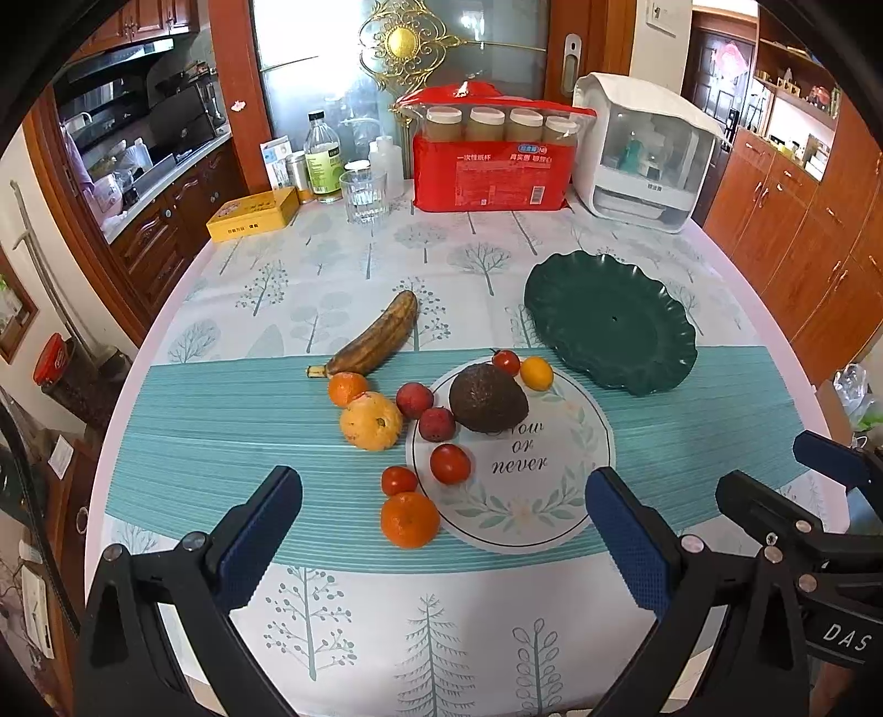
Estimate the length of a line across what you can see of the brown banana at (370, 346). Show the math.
Actual size: about 3.7 cm
Opposite edges: (360, 334), (382, 361)
Size in pixels = sqrt((382 - 360)^2 + (361 - 334)^2) = 35 px
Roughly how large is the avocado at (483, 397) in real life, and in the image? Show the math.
Actual size: about 6.6 cm
Opposite edges: (462, 370), (509, 429)
Size in pixels = sqrt((509 - 462)^2 + (429 - 370)^2) = 75 px
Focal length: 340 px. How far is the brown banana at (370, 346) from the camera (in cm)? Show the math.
Distance = focal length * actual size / size in pixels = 340 * 3.7 / 35 = 35.9 cm
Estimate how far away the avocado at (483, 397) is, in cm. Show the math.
Distance = focal length * actual size / size in pixels = 340 * 6.6 / 75 = 29.9 cm
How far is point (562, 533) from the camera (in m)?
0.259
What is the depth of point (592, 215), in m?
0.578
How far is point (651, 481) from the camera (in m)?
0.279
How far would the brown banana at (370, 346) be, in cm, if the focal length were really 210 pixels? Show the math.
Distance = focal length * actual size / size in pixels = 210 * 3.7 / 35 = 22.2 cm
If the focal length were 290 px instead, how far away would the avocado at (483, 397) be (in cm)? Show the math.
Distance = focal length * actual size / size in pixels = 290 * 6.6 / 75 = 25.5 cm
